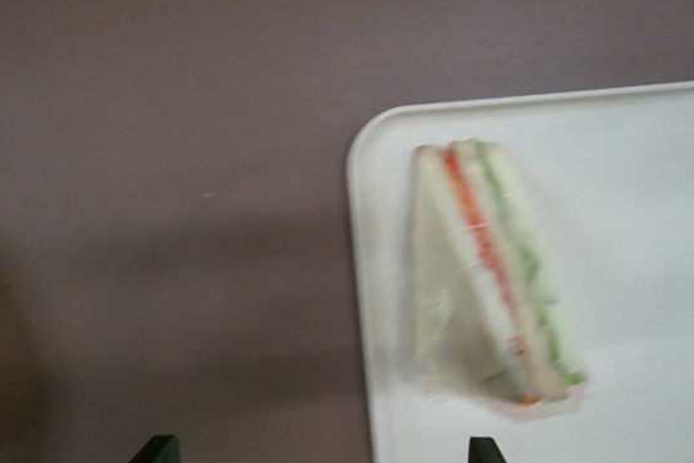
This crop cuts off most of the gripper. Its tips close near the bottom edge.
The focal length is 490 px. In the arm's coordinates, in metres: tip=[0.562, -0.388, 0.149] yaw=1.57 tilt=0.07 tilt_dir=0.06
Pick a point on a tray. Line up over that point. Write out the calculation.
Tray: at (646, 176)
Going straight down, the gripper lands at: (342, 312)
Error right in the picture ≈ 0.182 m
Error up in the picture ≈ 0.083 m
Picture right, in the arm's axes = (cos(yaw), sin(yaw)) = (cos(1.57), sin(1.57)) = (0.001, 1.000)
Picture up, in the arm's axes = (-sin(yaw), cos(yaw)) = (-1.000, 0.001)
Move = error right × picture right + error up × picture up = 0.182 × (0.001, 1.000) + 0.083 × (-1.000, 0.001) = (-0.083, 0.182) m
Target = tip + move = (0.562, -0.388) + (-0.083, 0.182) = (0.479, -0.206) m
Distance to move = √((-0.083)² + 0.182²) = 0.200 m
Lined up before the move (within 0.02 m)? 0.200 ≥ 0.02, so no
